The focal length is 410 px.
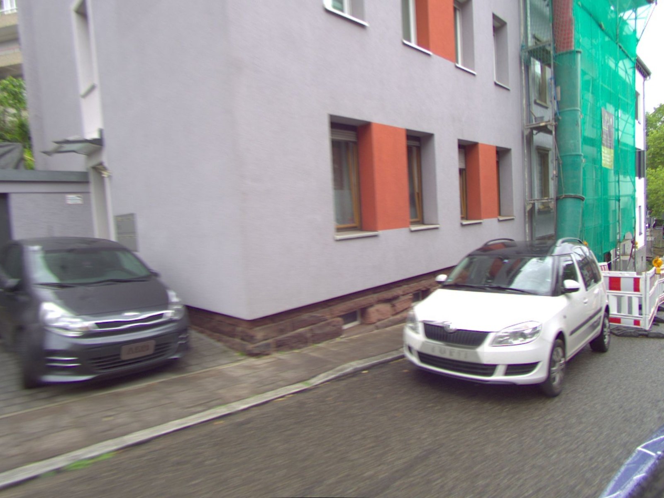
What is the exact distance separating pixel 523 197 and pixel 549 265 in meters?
7.17

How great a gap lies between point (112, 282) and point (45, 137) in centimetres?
980

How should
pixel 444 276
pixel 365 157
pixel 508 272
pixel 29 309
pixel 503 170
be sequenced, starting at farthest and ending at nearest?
1. pixel 503 170
2. pixel 365 157
3. pixel 508 272
4. pixel 444 276
5. pixel 29 309

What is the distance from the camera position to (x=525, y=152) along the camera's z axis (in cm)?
1181

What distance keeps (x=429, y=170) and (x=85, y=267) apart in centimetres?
640

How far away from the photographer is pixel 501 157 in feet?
37.4

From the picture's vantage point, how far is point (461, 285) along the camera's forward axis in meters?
5.13

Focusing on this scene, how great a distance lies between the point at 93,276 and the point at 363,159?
447cm

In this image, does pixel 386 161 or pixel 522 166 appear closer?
pixel 386 161

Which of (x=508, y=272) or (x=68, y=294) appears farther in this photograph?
(x=508, y=272)

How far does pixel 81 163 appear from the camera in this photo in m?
9.60

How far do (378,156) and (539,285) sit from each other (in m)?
3.32

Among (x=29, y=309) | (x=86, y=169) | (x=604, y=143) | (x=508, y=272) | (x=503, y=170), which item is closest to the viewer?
(x=29, y=309)

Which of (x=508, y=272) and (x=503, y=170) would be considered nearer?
(x=508, y=272)

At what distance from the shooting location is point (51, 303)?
4.19m

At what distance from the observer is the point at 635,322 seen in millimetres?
7708

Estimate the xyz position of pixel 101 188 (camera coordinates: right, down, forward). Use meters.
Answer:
(-5.28, -1.34, 9.26)

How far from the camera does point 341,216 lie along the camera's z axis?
7.45 metres

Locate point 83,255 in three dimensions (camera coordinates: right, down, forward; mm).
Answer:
(-3235, 75, 5274)

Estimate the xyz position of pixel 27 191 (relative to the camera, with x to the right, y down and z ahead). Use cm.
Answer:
(-640, -116, 847)

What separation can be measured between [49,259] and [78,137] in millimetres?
4478

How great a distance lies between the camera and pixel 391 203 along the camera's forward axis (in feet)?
23.9

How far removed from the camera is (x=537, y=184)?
13.0 meters
